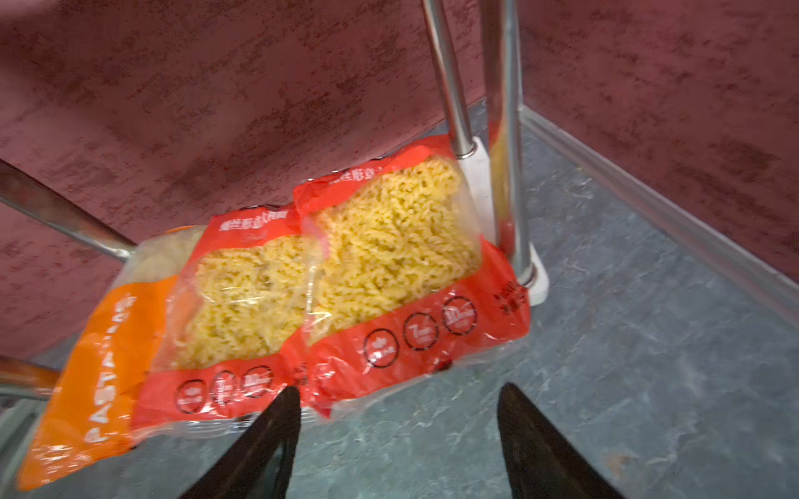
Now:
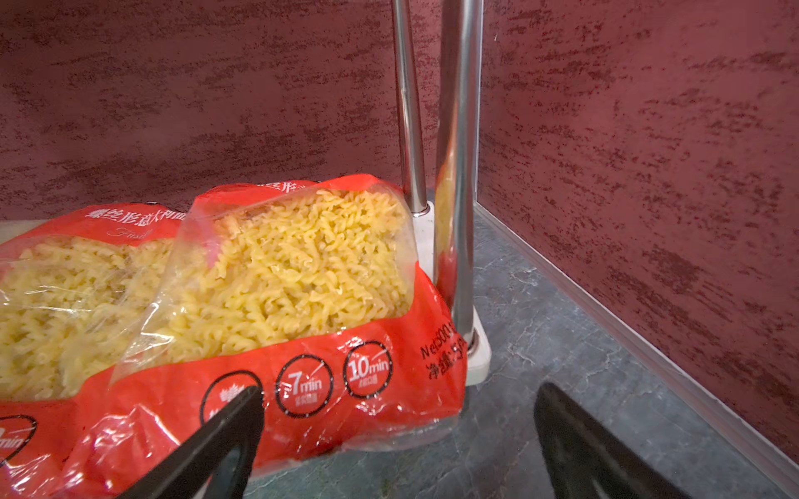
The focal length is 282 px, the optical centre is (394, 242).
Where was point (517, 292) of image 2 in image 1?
[571, 208]
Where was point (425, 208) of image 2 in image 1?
[472, 148]
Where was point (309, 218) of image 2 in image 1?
[382, 200]
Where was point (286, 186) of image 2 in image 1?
[355, 174]
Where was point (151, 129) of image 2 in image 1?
[214, 129]
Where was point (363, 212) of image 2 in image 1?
[424, 184]
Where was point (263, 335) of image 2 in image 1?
[384, 304]
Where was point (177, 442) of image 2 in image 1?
[359, 372]
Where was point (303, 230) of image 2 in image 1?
[382, 213]
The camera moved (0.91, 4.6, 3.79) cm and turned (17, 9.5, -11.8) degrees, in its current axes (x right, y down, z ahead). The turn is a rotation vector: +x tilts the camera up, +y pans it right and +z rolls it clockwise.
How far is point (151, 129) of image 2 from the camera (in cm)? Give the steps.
In image 1: (214, 129)
Lens distortion: small
With the camera's turn undone = (214, 129) rotated by (-17, -9.5, 11.8) degrees = (182, 171)
Shift in y = 171 − 129 = 42 px
Pixels from centre = 171 − 242 = -71 px
Depth = (focal length × move down − pixels from centre × move ahead) / shift = (282 × 4.6 − (-71) × 3.79) / 42 = (1297.2 − (-269.09)) / 42 = 1566.29 / 42 = 37.3 cm
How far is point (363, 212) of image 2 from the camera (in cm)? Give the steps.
In image 1: (424, 184)
Lens distortion: small
With the camera's turn undone = (424, 184) rotated by (-17, -9.5, 11.8) degrees = (379, 271)
Shift in y = 271 − 212 = 59 px
Pixels from centre = 271 − 242 = 29 px
Depth = (focal length × move down − pixels from centre × move ahead) / shift = (282 × 4.6 − 29 × 3.79) / 59 = (1297.2 − 109.91) / 59 = 1187.29 / 59 = 20.1 cm
